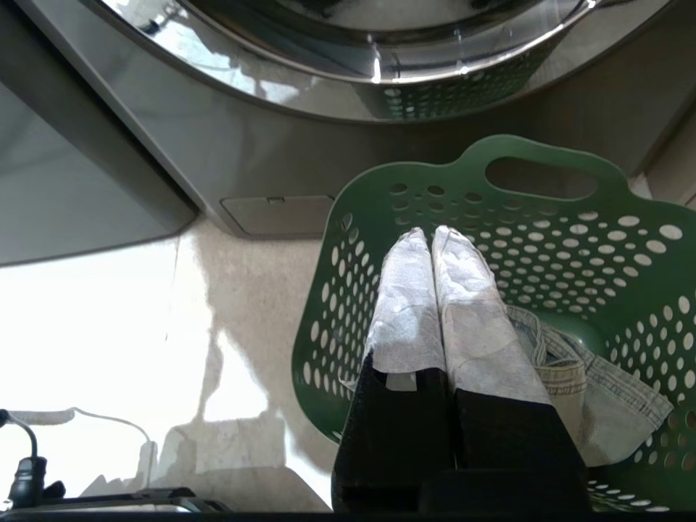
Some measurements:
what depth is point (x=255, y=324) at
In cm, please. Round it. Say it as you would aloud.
Seventy-four centimetres.
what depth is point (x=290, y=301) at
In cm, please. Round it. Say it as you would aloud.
Seventy-four centimetres.
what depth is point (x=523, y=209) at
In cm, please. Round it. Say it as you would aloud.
Forty-seven centimetres.
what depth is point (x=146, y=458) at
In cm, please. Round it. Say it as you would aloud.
Sixty-nine centimetres.
